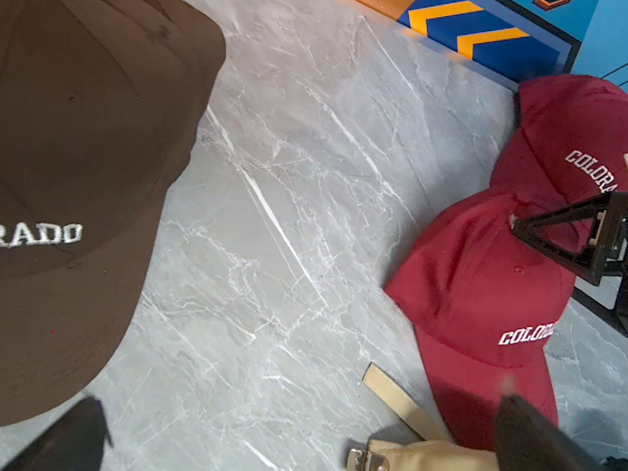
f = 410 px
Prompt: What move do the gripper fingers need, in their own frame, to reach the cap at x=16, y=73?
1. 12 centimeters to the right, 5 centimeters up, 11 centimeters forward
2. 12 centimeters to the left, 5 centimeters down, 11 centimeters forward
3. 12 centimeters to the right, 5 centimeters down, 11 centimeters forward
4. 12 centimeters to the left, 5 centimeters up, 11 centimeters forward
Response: 4. 12 centimeters to the left, 5 centimeters up, 11 centimeters forward

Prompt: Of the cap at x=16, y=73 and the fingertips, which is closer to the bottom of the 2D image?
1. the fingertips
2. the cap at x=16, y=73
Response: 1. the fingertips

